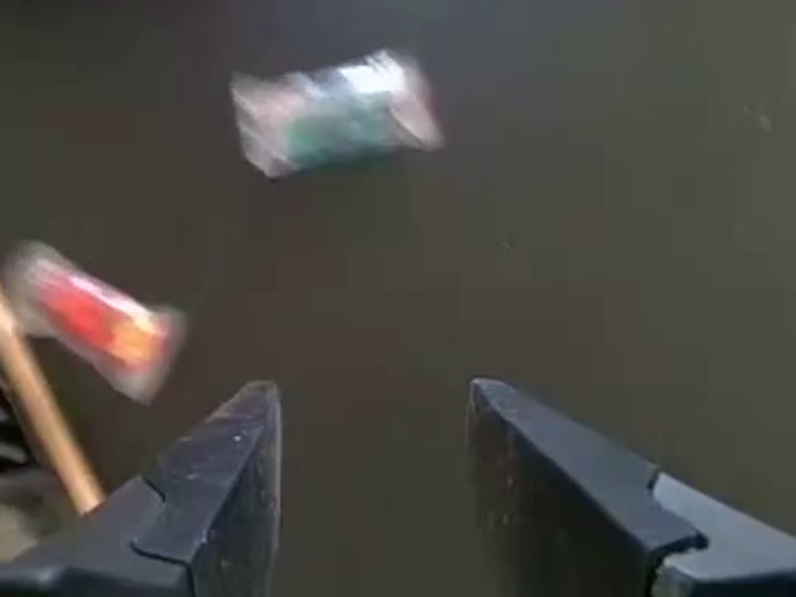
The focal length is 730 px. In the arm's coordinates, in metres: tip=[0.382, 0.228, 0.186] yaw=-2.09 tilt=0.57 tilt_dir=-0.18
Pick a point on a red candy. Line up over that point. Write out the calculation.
Red candy: pixel (93, 319)
Going straight down, the gripper lands at: (441, 416)
Offset right in the picture ≈ -0.146 m
Offset up in the picture ≈ 0.041 m
Picture right, in the arm's axes = (cos(yaw), sin(yaw)) = (cos(-2.09), sin(-2.09)) = (-0.496, -0.868)
Picture up, in the arm's axes = (-sin(yaw), cos(yaw)) = (0.868, -0.496)
Move = offset right × picture right + offset up × picture up = -0.146 × (-0.496, -0.868) + 0.041 × (0.868, -0.496) = (0.108, 0.106) m
Target = tip + move = (0.382, 0.228) + (0.108, 0.106) = (0.490, 0.334) m
Distance to move = √(0.108² + 0.106²) = 0.151 m
Already lined up (within 0.02 m)? 0.151 ≥ 0.02, so no
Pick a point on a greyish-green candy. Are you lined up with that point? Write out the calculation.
Greyish-green candy: pixel (335, 111)
Going straight down, the gripper lands at: (441, 416)
Offset right in the picture ≈ -0.040 m
Offset up in the picture ≈ 0.129 m
Picture right, in the arm's axes = (cos(yaw), sin(yaw)) = (cos(-2.09), sin(-2.09)) = (-0.496, -0.868)
Picture up, in the arm's axes = (-sin(yaw), cos(yaw)) = (0.868, -0.496)
Move = offset right × picture right + offset up × picture up = -0.040 × (-0.496, -0.868) + 0.129 × (0.868, -0.496) = (0.132, -0.029) m
Target = tip + move = (0.382, 0.228) + (0.132, -0.029) = (0.514, 0.199) m
Distance to move = √(0.132² + (-0.029)²) = 0.135 m
Lined up (within 0.02 m)? 0.135 ≥ 0.02, so no
